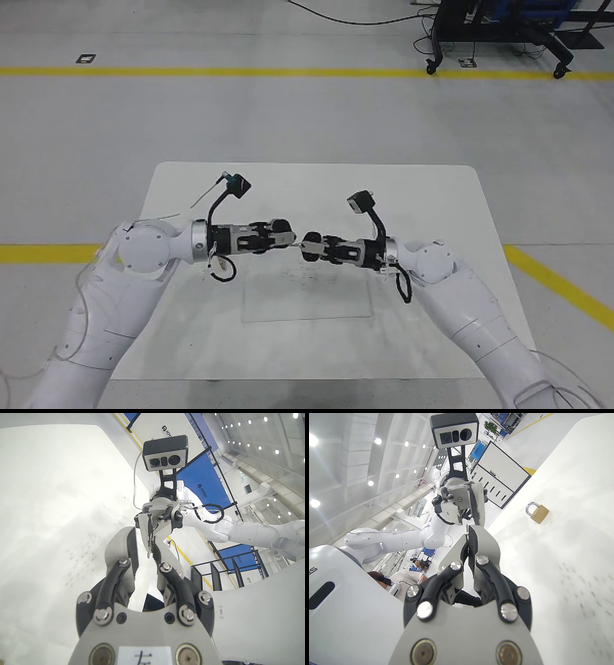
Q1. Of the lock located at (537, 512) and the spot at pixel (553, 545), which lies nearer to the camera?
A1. spot at pixel (553, 545)

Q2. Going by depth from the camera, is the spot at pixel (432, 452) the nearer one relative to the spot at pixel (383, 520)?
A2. No

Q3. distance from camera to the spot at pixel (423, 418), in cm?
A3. 395

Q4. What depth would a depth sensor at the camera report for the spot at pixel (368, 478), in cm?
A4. 348

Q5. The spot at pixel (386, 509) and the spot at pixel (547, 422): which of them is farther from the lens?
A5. spot at pixel (386, 509)

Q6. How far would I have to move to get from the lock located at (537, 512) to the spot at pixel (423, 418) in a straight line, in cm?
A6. 586

